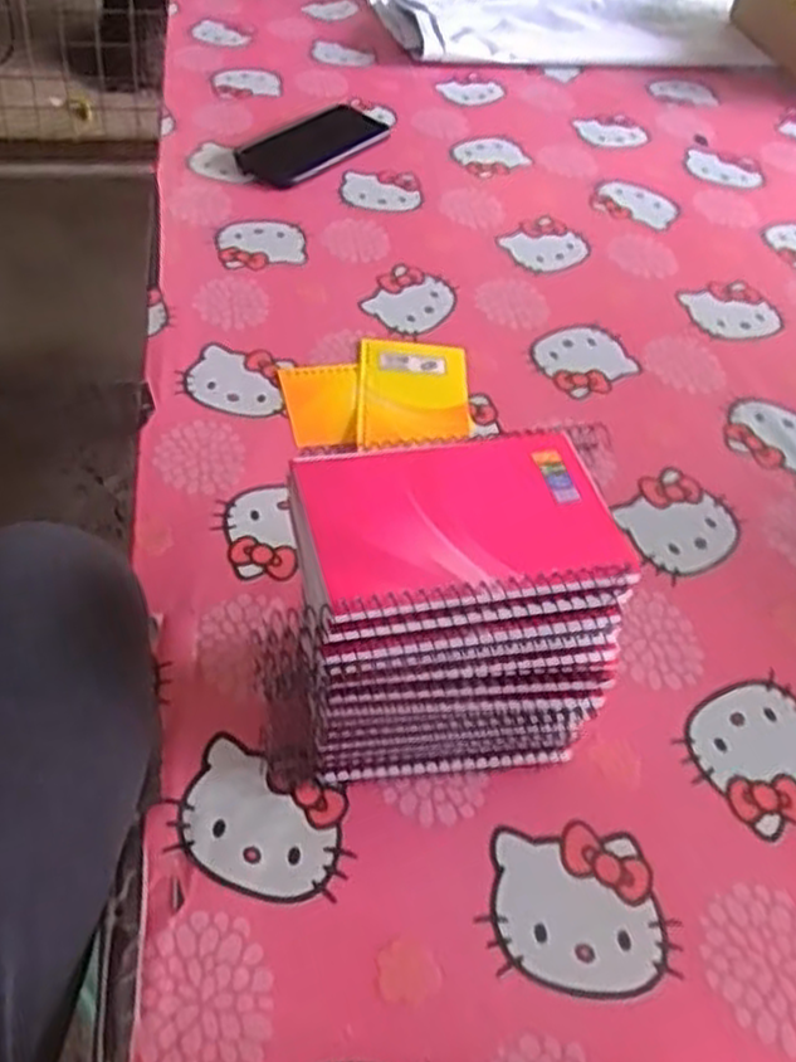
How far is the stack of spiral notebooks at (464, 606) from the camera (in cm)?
44.5
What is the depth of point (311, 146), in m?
0.923
